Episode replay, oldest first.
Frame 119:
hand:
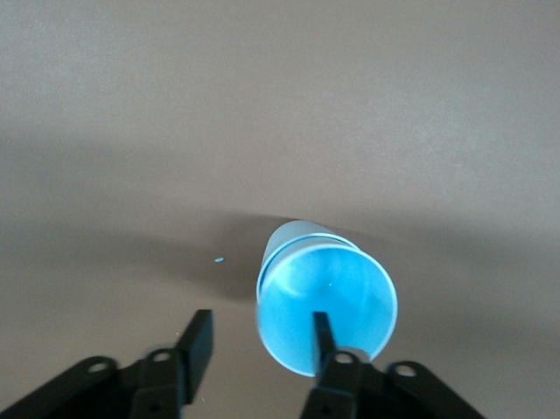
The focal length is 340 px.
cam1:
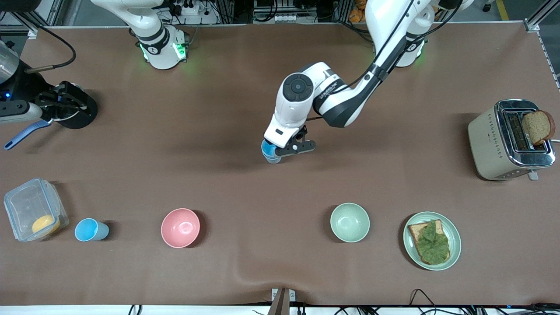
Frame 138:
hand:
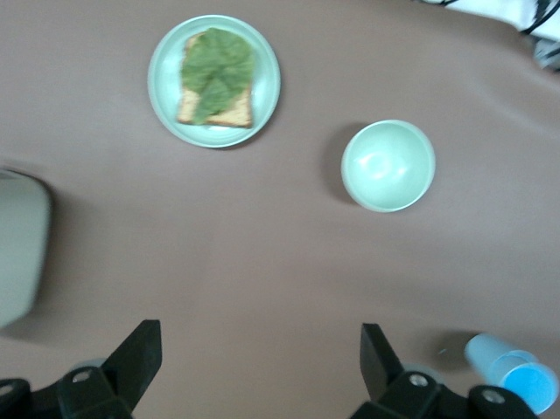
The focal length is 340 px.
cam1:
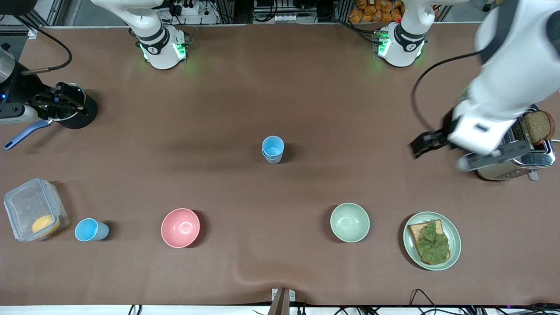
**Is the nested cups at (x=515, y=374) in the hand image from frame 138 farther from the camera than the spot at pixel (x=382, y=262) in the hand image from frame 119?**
yes

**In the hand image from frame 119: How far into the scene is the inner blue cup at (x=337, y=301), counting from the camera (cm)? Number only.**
26.8

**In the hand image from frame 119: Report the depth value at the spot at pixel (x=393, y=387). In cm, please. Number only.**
10.4

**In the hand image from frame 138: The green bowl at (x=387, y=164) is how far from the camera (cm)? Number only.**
54.6

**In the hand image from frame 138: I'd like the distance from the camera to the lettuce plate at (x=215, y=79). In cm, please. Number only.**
50.4

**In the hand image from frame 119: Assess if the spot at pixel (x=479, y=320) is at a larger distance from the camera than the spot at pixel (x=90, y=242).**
yes

